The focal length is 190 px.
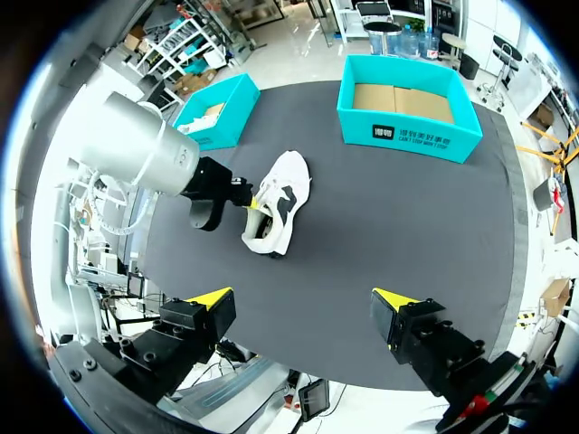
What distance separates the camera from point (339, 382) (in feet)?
1.207

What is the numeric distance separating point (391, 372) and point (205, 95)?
1296 millimetres

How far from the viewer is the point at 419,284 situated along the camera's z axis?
375 mm

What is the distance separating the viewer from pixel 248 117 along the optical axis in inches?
26.10

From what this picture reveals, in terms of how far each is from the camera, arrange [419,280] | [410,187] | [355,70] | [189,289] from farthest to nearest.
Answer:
[189,289]
[355,70]
[410,187]
[419,280]

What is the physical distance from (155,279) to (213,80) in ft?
11.596

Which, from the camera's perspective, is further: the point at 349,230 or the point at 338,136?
the point at 338,136

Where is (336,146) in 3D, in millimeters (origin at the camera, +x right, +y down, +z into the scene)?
(96, -222, 516)

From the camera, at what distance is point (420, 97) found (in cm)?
45.7

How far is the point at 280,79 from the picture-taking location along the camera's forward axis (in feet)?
6.087

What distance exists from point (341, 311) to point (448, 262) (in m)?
0.293

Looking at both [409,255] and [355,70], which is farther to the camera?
[355,70]

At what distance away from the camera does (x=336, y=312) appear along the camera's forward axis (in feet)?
1.383

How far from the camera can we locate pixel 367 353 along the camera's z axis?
0.371 meters

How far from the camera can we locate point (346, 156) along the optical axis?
49.9cm

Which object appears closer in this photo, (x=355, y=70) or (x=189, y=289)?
(x=355, y=70)

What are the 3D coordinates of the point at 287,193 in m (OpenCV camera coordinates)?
(-0.042, -0.074, 0.471)

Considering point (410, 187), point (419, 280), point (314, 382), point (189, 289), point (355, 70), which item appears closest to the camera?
point (419, 280)

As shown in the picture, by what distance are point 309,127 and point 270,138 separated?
14.2 centimetres

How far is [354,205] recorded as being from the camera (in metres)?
0.465

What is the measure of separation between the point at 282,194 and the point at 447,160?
1.558 feet

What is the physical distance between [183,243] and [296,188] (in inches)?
19.90

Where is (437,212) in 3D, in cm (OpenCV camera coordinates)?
(33.6, -2.4, 39.3)
